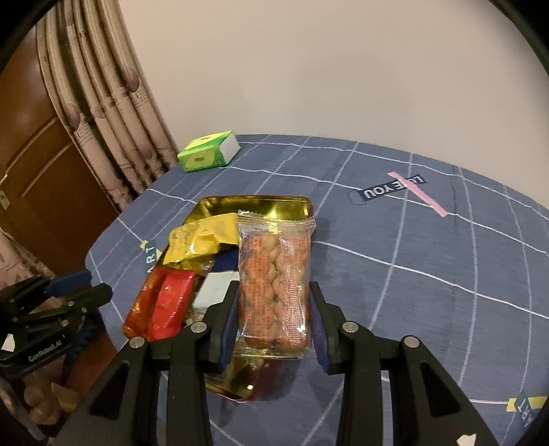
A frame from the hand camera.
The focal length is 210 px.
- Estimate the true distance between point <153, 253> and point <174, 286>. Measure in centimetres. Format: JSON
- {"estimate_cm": 13.8}
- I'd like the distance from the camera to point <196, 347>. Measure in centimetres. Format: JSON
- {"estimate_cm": 6.6}
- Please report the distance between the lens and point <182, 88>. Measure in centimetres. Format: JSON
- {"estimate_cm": 58.5}
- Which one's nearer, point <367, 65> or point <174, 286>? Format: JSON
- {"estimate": "point <174, 286>"}
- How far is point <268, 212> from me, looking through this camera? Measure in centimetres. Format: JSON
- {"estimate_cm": 29.2}
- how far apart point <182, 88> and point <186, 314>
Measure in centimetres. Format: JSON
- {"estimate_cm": 75.9}
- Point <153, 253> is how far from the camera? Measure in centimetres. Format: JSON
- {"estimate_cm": 32.9}
